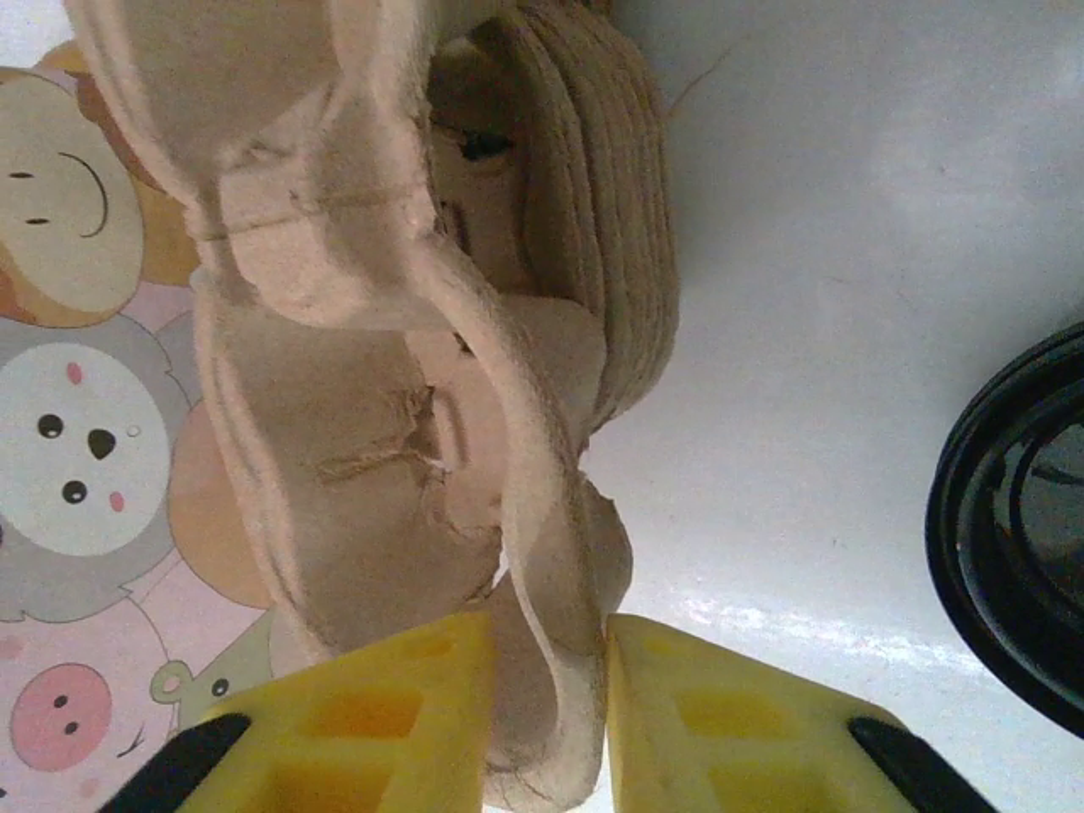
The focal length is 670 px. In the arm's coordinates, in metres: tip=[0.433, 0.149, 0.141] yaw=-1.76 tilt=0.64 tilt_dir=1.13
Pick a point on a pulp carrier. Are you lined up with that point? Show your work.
Pulp carrier: pixel (341, 409)
Going straight down, the gripper lands at: (802, 415)
Error right in the picture ≈ -0.061 m
Error up in the picture ≈ 0.019 m
Picture right, in the arm's axes = (cos(yaw), sin(yaw)) = (cos(-1.76), sin(-1.76)) = (-0.188, -0.982)
Picture up, in the arm's axes = (-sin(yaw), cos(yaw)) = (0.982, -0.188)
Move = error right × picture right + error up × picture up = -0.061 × (-0.188, -0.982) + 0.019 × (0.982, -0.188) = (0.030, 0.056) m
New position = tip + move = (0.433, 0.149) + (0.030, 0.056) = (0.463, 0.205) m
Distance to move = √(0.030² + 0.056²) = 0.064 m
Lined up (within 0.02 m)? 0.064 ≥ 0.02, so no
